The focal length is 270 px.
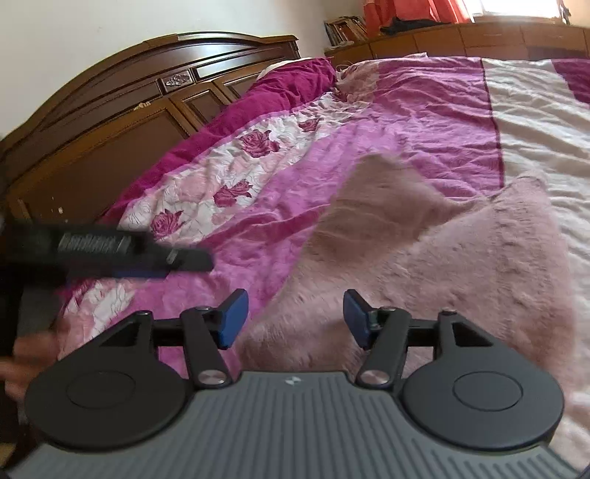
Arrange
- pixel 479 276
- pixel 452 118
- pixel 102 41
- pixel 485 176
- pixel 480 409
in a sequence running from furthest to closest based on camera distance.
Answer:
pixel 102 41
pixel 452 118
pixel 485 176
pixel 479 276
pixel 480 409

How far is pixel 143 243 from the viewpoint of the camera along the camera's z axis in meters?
0.13

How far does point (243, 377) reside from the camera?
5.6 cm

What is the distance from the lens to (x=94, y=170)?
74.9 centimetres

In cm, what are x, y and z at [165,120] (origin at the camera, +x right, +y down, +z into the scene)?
(-52.5, -44.0, 96.3)

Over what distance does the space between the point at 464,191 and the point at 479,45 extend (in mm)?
2094

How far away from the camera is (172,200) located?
1.859 feet

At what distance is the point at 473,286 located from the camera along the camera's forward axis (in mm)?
138

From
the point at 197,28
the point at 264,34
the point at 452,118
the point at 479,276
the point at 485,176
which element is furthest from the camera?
the point at 264,34

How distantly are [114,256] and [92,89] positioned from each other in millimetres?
1118

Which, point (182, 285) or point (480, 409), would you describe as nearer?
point (480, 409)

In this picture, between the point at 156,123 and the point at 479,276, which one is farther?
the point at 156,123

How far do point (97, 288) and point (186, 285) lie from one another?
0.680ft

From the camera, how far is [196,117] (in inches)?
41.54

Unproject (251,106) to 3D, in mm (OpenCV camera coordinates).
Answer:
(-140, -398, 823)

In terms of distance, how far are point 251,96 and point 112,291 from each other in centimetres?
75.9

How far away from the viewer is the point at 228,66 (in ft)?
4.26

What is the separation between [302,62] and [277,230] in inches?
43.24

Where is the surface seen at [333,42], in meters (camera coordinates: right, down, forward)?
(0.381, -1.804, 2.199)

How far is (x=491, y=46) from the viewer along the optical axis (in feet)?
4.32

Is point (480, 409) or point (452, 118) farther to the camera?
point (452, 118)

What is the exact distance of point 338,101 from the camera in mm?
1050

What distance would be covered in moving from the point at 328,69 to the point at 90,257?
1.32m
